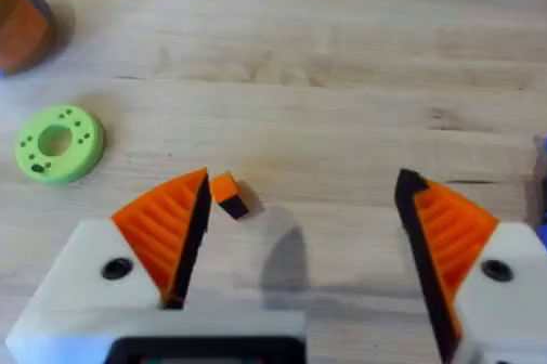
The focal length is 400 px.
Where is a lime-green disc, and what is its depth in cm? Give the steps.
Location: (59, 147)
Opposite edges: (15, 144), (103, 144)
Apparent size = 103 − 15 = 88 px
Actual size ≈ 9.3 cm
Depth = focal length × actual size / apparent size = 400 × 9.3 / 88 = 42.3 cm
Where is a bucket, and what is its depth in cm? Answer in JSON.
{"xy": [3, 42], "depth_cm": 41.8}
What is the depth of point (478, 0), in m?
0.49
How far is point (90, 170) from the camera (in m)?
0.43
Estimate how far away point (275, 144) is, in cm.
43.9
